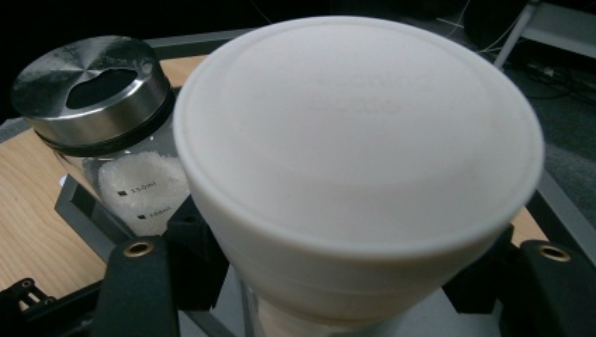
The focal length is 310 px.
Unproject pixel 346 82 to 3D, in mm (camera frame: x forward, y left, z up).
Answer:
(63, -10, 18)

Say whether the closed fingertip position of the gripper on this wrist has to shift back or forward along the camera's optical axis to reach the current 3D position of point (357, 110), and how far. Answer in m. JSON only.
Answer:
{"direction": "back", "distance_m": 0.054}

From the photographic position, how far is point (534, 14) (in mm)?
1535

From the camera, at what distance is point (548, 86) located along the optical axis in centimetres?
169.2

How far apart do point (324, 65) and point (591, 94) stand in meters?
2.227

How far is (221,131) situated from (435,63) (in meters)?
0.048

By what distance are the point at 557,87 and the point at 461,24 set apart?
73.0 centimetres

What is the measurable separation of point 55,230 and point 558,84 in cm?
226.1

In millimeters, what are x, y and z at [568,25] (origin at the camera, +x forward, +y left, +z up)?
(1468, -1307, 687)

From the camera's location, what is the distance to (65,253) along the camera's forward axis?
1.056ft

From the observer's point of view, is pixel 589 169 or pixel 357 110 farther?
pixel 589 169

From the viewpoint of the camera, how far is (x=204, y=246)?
74 mm

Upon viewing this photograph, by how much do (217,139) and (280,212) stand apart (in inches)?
0.71

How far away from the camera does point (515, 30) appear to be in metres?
1.565

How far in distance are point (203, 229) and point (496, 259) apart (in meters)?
0.070

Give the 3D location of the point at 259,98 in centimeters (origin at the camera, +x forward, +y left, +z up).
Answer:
(5.9, 0.7, 1.3)

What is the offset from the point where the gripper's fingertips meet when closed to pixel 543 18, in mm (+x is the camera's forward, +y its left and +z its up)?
(1407, -1221, 755)

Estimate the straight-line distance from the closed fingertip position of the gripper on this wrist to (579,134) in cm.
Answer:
188.8

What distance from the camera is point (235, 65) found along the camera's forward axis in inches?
2.57

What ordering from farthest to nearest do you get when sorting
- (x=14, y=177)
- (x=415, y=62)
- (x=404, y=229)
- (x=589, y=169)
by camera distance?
(x=589, y=169) → (x=14, y=177) → (x=415, y=62) → (x=404, y=229)

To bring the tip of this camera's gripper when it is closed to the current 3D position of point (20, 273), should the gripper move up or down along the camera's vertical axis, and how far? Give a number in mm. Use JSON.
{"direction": "down", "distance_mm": 99}

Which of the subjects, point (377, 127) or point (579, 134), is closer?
point (377, 127)

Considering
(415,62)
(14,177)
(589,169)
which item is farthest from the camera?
(589,169)

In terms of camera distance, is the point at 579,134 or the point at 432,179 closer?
the point at 432,179

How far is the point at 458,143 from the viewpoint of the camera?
0.178 feet

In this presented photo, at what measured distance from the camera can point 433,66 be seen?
2.60 inches

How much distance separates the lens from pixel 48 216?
34.8 cm
